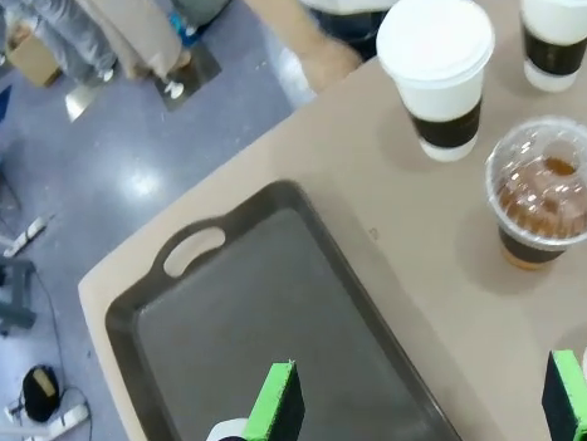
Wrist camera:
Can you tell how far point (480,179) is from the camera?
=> 43 centimeters
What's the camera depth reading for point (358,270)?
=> 45 centimeters
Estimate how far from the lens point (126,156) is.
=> 195 centimeters
